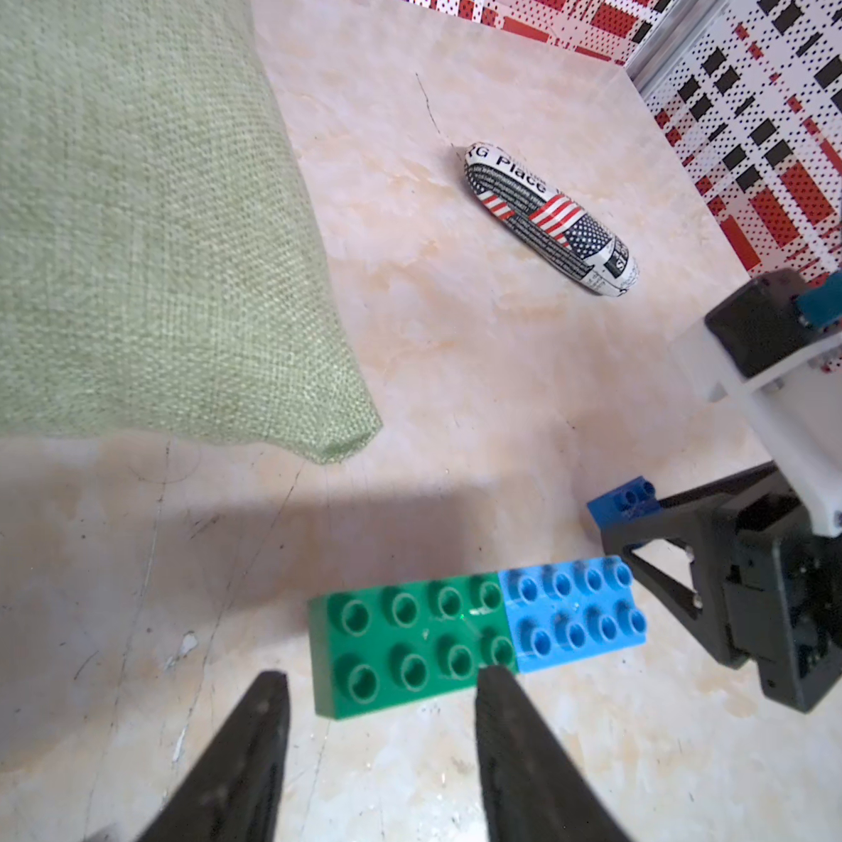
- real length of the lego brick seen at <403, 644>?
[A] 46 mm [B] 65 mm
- [B] 65 mm
